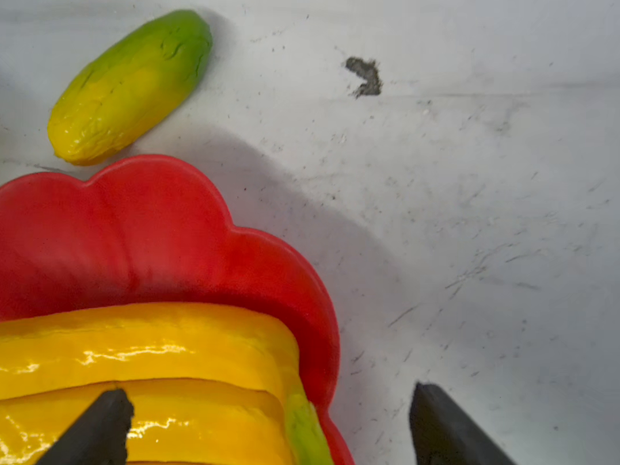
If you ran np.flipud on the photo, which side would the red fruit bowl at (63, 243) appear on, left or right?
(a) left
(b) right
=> a
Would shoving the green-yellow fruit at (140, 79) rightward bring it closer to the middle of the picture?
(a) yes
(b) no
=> a
